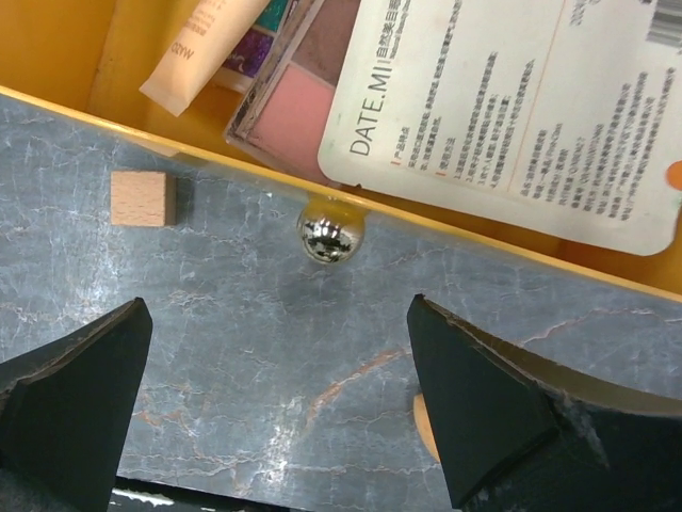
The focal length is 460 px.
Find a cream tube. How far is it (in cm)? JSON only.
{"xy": [200, 48], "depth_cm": 15.3}
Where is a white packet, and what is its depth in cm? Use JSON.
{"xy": [528, 107], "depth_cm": 14.8}
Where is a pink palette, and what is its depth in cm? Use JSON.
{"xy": [292, 101], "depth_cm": 16.5}
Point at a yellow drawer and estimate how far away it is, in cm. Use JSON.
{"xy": [27, 54], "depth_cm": 13.4}
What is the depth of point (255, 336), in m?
0.286
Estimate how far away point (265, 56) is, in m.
0.161
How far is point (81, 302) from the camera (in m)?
0.282
